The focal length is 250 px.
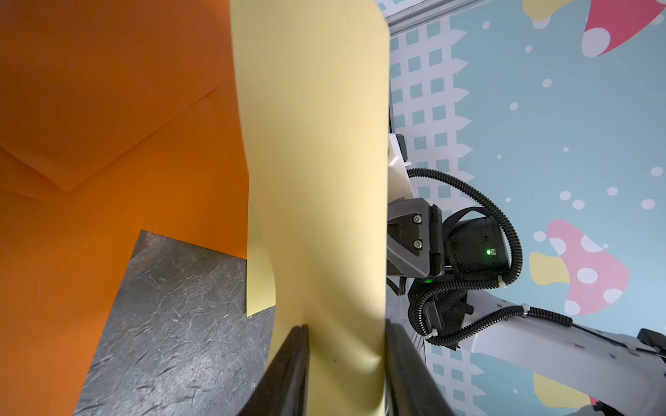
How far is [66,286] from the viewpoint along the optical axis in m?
0.128

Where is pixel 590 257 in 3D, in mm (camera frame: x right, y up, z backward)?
(526, -94, -485)

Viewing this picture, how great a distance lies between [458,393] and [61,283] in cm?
86.7

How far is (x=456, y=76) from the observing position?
555 mm

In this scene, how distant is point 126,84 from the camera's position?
14.9cm

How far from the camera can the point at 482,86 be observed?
1.743 ft

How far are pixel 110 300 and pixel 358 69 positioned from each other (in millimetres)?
169

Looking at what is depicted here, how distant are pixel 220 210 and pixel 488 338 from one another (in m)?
0.321

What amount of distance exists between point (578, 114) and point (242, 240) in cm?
63.5

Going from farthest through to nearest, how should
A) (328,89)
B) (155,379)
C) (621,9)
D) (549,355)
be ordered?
(621,9) → (549,355) → (155,379) → (328,89)

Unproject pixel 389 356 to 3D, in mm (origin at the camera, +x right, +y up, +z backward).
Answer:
(18, -45, -81)

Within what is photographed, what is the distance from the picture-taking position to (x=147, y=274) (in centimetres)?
15.7

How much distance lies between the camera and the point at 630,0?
0.396m

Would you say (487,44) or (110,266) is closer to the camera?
(110,266)

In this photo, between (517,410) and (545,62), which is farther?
(517,410)

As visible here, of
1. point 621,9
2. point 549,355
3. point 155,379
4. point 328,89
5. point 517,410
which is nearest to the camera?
point 328,89

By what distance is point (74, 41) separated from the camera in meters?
0.132

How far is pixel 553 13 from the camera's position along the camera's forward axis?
450mm

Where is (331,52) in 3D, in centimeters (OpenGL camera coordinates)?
(0.0, 4.1, -6.8)

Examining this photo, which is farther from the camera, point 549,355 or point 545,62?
point 545,62

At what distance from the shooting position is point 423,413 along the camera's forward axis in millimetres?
58

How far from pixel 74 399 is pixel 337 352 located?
5.60 inches
